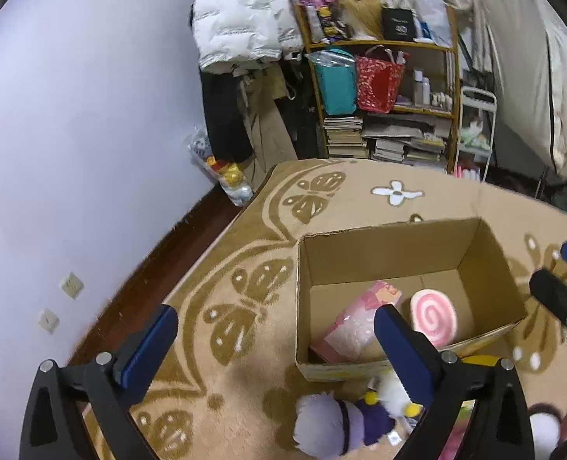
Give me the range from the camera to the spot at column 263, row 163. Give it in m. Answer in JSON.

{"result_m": 1.217}

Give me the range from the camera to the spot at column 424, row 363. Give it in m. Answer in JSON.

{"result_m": 0.061}

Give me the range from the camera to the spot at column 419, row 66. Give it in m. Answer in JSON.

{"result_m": 0.855}

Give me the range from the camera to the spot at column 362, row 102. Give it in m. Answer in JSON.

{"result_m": 0.914}

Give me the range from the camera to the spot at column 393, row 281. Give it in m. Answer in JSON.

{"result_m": 0.317}

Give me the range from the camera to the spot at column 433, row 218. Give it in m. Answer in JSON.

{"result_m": 0.384}

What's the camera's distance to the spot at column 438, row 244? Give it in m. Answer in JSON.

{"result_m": 0.264}

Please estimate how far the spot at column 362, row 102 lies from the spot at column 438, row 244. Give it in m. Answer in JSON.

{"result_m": 0.890}

